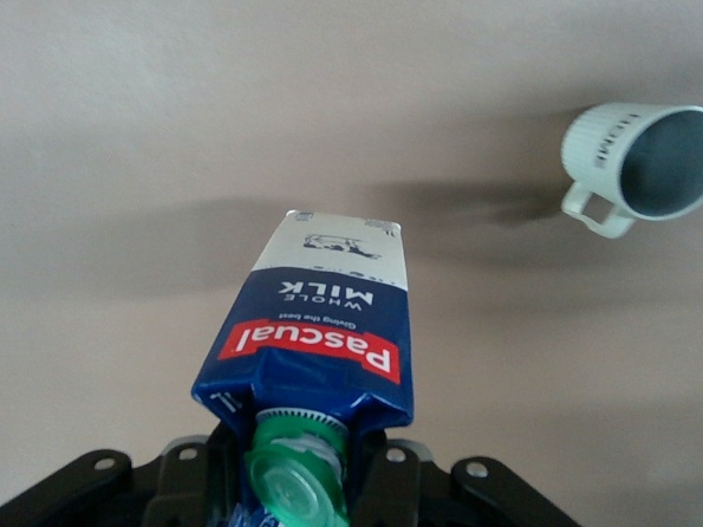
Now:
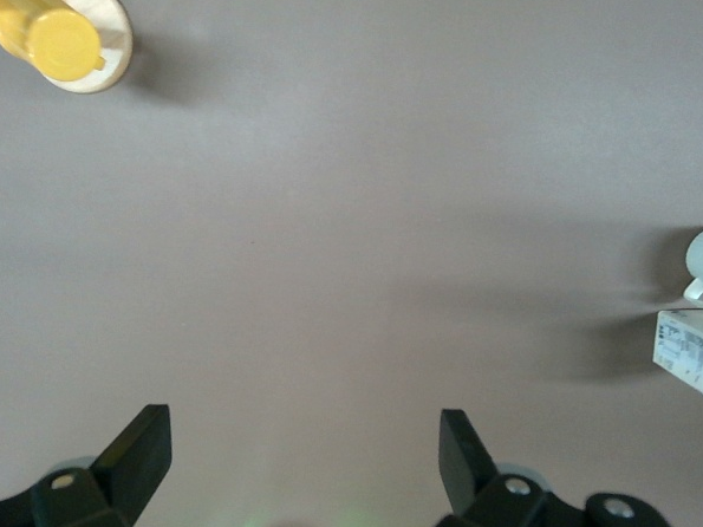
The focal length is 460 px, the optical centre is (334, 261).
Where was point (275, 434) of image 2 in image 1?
[120, 436]
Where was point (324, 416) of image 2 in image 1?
[167, 410]
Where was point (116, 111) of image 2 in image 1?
out of view
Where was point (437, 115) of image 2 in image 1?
[187, 8]
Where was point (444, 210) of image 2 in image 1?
[234, 143]
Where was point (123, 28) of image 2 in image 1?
out of view
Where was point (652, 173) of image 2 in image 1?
[502, 42]
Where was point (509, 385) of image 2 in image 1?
hidden
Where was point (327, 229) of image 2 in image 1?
[94, 193]
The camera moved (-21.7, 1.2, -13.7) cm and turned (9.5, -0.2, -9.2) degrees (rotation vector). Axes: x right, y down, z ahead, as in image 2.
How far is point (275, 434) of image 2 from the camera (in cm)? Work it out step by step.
Same point in image 1: (120, 436)
Lens distortion: small
Without the rotation = (120, 436) rotated by (-9.5, 0.2, 9.2) degrees = (72, 489)
Shift in x = 72 - 275 = -203 px
Pixels from centre = 72 - 334 = -262 px
Depth = (focal length * move right - pixels from centre * move ahead) / shift = (460 * (-21.7) - (-262) * (-13.7)) / (-203) = (-9982 - 3589.4) / (-203) = -13571.4 / (-203) = 66.9 cm
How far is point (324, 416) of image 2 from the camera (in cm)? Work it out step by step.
Same point in image 1: (167, 410)
Lens distortion: small
Without the rotation = (167, 410) rotated by (-9.5, 0.2, 9.2) degrees = (128, 468)
Shift in x = 128 - 324 = -196 px
Pixels from centre = 128 - 334 = -206 px
Depth = (focal length * move right - pixels from centre * move ahead) / shift = (460 * (-21.7) - (-206) * (-13.7)) / (-196) = (-9982 - 2822.2) / (-196) = -12804.2 / (-196) = 65.3 cm
